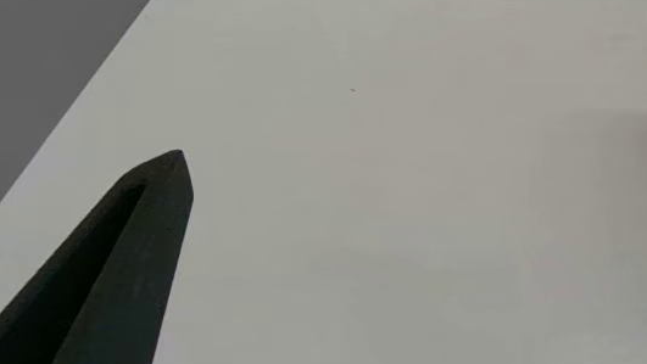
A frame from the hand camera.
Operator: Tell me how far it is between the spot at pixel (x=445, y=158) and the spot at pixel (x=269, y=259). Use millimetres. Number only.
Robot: 130
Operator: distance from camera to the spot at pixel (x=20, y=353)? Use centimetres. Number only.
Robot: 9
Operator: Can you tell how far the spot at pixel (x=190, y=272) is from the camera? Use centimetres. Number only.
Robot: 41
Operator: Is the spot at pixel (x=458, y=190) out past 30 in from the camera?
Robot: no
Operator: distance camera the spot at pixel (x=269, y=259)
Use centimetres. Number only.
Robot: 41
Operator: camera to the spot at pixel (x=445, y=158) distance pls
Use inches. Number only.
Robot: 19
